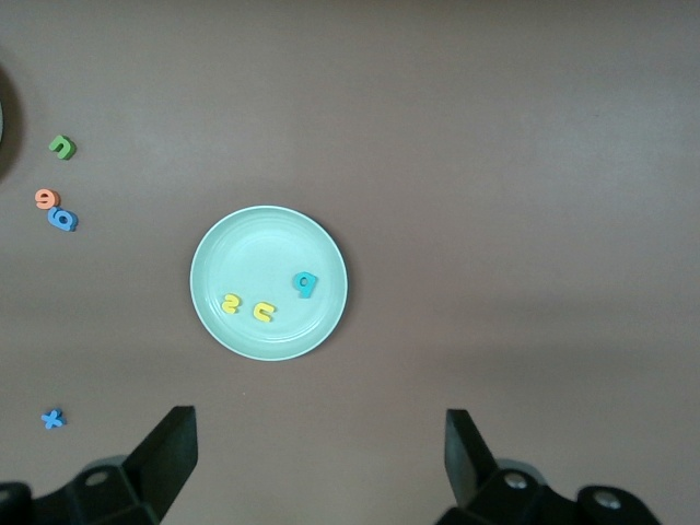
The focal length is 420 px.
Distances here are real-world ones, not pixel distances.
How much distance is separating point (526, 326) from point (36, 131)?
683 millimetres

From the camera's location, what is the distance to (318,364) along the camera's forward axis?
0.569 meters

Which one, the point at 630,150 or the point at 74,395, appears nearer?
the point at 630,150

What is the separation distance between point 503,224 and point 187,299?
424 millimetres

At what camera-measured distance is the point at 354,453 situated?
23.01 inches

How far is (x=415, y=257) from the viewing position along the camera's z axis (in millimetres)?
547

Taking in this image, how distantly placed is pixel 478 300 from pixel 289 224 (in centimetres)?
26.3

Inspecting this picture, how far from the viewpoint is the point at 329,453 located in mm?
586

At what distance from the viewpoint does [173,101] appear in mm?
529

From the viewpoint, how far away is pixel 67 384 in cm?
58.3

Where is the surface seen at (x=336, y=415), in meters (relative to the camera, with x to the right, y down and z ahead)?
(-0.023, 0.206, 0.578)

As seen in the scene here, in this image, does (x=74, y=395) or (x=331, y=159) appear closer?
(x=331, y=159)

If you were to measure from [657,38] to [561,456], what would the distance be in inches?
21.53

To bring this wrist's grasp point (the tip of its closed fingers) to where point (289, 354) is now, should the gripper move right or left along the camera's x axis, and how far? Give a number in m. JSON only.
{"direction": "left", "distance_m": 0.071}

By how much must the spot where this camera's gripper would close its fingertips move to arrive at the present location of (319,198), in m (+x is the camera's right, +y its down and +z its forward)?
(-0.031, -0.143, 0.376)

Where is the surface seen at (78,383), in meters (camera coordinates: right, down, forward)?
(-0.381, 0.166, 0.582)

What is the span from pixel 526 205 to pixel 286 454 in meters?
0.466

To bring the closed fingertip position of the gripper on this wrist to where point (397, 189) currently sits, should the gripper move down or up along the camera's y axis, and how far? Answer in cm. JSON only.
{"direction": "up", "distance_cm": 15.4}

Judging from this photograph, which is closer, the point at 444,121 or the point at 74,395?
the point at 444,121

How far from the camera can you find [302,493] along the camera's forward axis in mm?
595

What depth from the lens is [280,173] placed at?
21.15 inches

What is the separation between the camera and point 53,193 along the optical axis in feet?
1.773

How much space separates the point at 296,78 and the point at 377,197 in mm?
178

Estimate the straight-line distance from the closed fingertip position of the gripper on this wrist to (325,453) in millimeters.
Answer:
469

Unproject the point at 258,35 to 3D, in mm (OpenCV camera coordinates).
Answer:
(-116, -281, 516)
